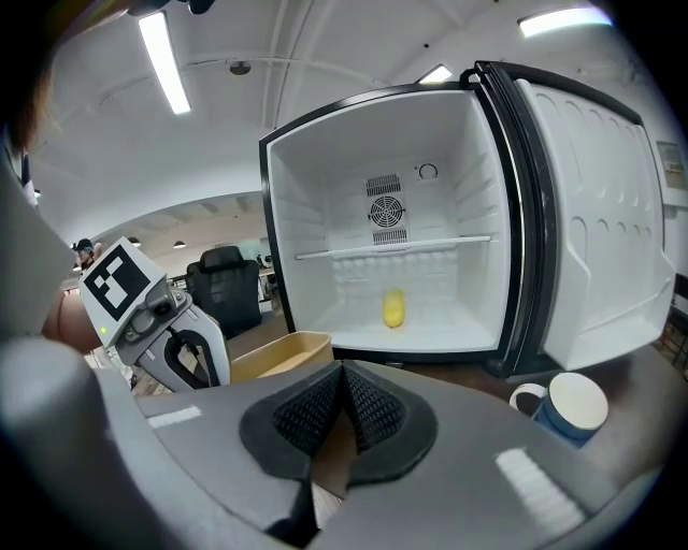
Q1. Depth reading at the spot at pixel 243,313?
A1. 113.5 cm

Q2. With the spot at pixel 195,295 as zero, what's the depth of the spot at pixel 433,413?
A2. -92.9 cm

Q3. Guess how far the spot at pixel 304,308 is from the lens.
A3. 35.2 cm

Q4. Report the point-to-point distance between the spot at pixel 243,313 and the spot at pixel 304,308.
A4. 107.0 cm

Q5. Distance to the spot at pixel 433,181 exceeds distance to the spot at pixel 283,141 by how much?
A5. 9.9 cm

